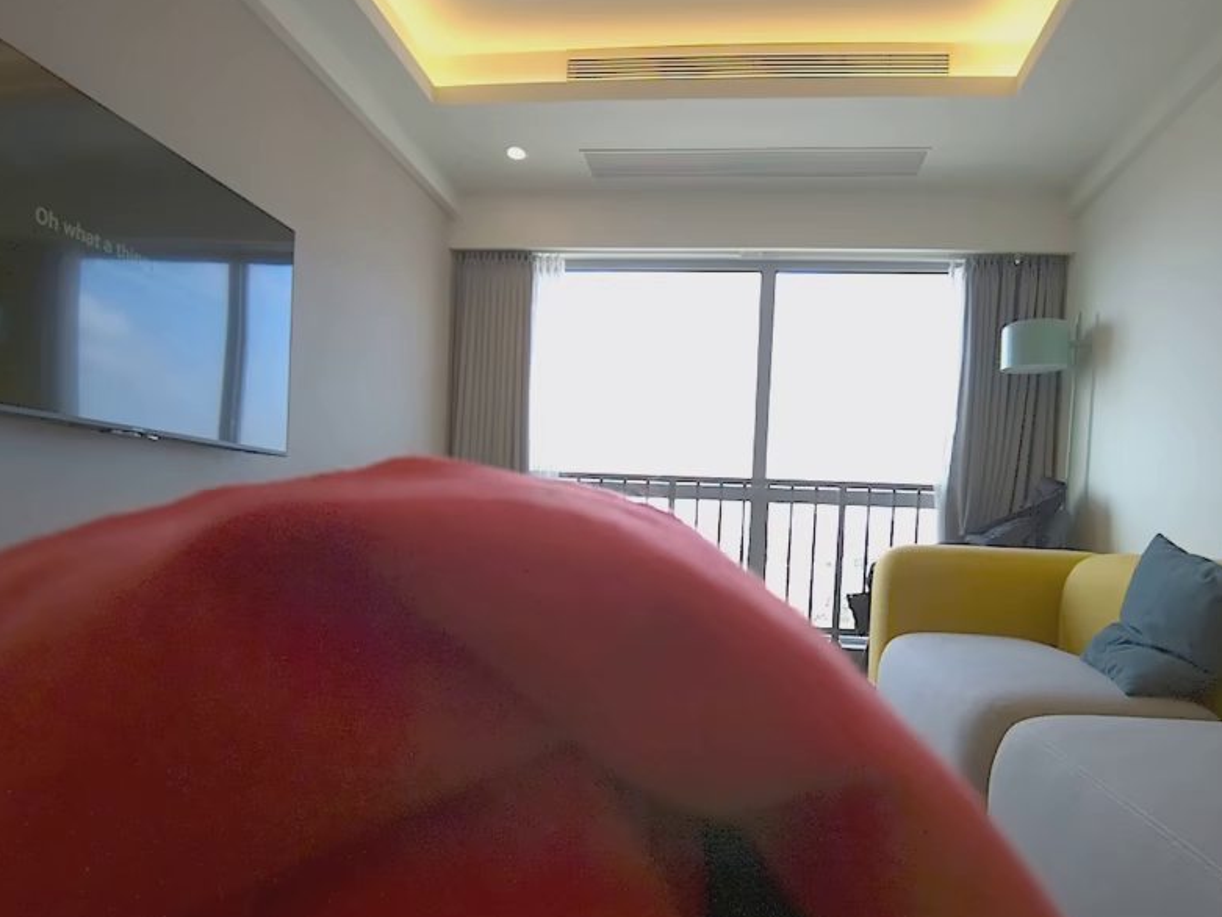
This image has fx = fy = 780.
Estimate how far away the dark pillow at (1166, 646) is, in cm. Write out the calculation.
Real span ≈ 33.0 cm
Opposite edges: (1137, 695), (1217, 564)
Apparent span = √((1217 − 1137)² + (695 − 564)²) = 153 px
Distance from the camera = focal length × real span ÷ apparent span = 780 × 33.0 ÷ 153 = 168.2 cm
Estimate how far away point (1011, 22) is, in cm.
267.7
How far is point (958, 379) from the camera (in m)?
3.644
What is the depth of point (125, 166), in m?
1.777
